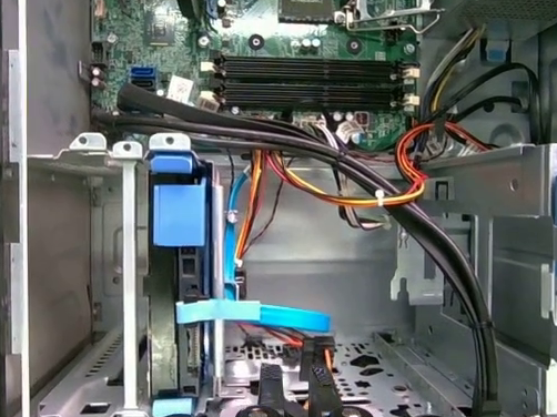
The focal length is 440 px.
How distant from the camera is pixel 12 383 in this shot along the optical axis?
0.563 feet

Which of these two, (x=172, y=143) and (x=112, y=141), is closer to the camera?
(x=172, y=143)

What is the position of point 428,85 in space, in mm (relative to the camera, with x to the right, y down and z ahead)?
(116, -95, 340)

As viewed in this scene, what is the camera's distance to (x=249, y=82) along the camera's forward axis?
0.326 metres

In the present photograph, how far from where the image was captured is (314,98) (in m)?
0.329

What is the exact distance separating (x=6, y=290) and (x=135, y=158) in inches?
2.86

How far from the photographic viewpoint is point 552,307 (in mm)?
193

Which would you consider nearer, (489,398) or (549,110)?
(489,398)

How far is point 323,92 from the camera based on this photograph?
1.078 feet

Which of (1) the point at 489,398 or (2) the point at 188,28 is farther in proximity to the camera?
(2) the point at 188,28

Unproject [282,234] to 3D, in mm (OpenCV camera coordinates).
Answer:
(3, 21, 351)

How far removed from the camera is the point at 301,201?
1.157 feet

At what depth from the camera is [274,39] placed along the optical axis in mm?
330

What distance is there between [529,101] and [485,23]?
74mm

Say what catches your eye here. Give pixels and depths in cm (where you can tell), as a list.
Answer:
- blue cable [250, 314]
- disk [179, 271]: 19.2 cm

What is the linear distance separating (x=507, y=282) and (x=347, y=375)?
0.377 ft

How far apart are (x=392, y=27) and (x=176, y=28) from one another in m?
0.159

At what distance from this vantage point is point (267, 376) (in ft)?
0.502
